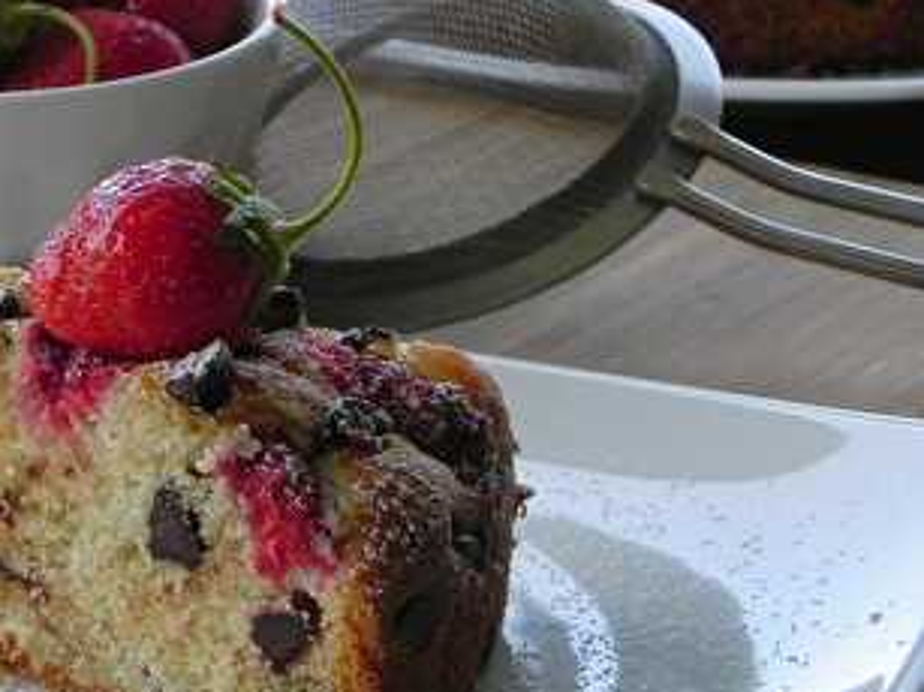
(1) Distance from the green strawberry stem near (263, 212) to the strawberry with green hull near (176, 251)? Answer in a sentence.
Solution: The vector from the strawberry with green hull near (176, 251) to the green strawberry stem near (263, 212) has a length of 1.7 cm.
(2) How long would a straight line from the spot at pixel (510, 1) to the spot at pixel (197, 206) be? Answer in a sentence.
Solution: In the real scene, the spot at pixel (510, 1) and the spot at pixel (197, 206) are separated by 25.9 cm, point to point.
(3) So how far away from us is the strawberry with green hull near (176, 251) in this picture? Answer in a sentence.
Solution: The strawberry with green hull near (176, 251) is at a depth of 50.7 cm.
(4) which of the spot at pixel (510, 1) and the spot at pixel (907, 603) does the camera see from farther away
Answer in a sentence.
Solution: In this photo, of the spot at pixel (510, 1) and the spot at pixel (907, 603), the more distant one is the spot at pixel (510, 1).
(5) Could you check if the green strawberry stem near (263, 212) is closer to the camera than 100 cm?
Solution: yes
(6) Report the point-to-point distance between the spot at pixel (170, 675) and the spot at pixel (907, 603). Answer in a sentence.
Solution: The spot at pixel (170, 675) and the spot at pixel (907, 603) sit about 11.1 cm from each other.
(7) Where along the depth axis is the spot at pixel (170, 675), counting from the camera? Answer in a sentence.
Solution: In this image, the depth of the spot at pixel (170, 675) is roughly 52.3 cm.
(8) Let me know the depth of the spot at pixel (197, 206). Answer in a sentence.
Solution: The z-distance from the camera to the spot at pixel (197, 206) is 51.1 cm.
